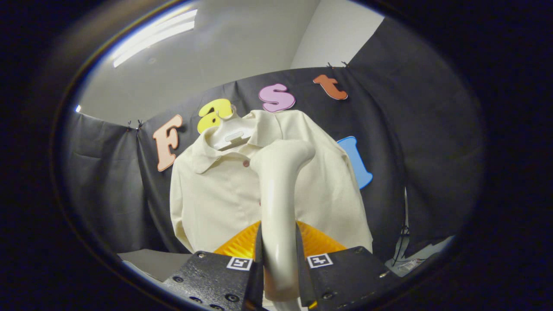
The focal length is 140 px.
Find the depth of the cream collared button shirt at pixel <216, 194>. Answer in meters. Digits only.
0.260
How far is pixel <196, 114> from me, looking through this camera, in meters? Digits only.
0.684
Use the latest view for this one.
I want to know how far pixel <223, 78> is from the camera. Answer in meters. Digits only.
1.686
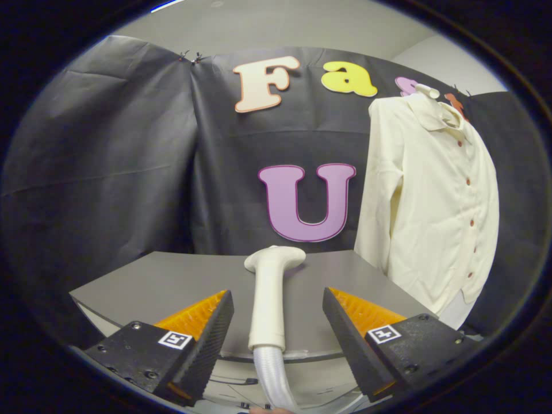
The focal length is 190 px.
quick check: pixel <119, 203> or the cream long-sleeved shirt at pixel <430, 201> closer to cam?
cream long-sleeved shirt at pixel <430, 201>
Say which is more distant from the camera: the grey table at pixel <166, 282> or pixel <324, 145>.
pixel <324, 145>
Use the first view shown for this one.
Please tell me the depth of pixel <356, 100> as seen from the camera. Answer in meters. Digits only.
0.740
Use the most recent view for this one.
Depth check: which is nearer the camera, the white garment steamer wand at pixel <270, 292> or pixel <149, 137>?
white garment steamer wand at pixel <270, 292>
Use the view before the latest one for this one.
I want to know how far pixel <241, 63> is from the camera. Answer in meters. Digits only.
1.557
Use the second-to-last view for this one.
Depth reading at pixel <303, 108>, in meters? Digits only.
0.716
